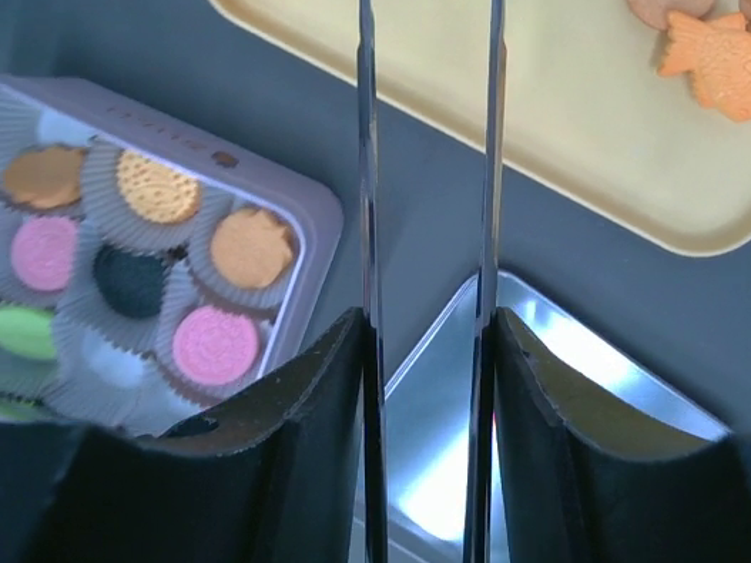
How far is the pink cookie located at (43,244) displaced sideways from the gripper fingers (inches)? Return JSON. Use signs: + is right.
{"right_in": -8.5}

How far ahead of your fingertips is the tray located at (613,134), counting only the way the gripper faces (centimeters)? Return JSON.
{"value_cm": 13.7}

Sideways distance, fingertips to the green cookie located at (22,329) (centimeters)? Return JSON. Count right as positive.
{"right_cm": -23.8}

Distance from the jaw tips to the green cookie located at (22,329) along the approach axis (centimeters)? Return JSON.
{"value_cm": 8.5}

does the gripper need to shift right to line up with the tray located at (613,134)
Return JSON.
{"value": true}

